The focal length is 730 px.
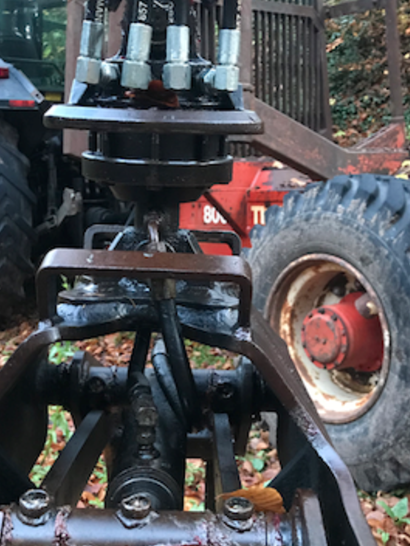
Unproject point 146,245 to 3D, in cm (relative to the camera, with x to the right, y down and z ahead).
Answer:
(-15, -7, 188)

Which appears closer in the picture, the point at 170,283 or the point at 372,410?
the point at 170,283

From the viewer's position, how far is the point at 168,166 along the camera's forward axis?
1.82m

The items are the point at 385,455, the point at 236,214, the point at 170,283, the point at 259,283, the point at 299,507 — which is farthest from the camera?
the point at 236,214

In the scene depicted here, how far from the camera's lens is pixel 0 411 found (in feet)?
5.39

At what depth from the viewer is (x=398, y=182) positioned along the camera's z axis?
319 centimetres

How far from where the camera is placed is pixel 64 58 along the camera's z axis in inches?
240

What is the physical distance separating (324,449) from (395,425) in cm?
173

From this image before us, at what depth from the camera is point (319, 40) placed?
527 centimetres

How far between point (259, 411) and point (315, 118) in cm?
362

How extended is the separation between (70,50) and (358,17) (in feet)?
29.9

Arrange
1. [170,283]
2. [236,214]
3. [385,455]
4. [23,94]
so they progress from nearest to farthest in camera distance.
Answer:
[170,283] → [385,455] → [236,214] → [23,94]

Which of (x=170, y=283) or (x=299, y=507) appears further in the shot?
(x=170, y=283)

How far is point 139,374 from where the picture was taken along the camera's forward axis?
76.6 inches

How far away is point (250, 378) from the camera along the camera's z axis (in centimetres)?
200

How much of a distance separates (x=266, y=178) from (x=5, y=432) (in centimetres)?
299

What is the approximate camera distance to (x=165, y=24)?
1822 millimetres

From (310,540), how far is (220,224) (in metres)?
3.52

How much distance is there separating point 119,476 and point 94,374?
0.41 meters

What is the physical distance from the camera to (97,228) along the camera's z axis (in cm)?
250

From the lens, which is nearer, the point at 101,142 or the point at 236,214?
the point at 101,142

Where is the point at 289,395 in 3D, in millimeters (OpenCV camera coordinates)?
(178, 257, 1531)

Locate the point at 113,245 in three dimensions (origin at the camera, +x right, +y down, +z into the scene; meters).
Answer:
(-0.25, -0.07, 1.96)
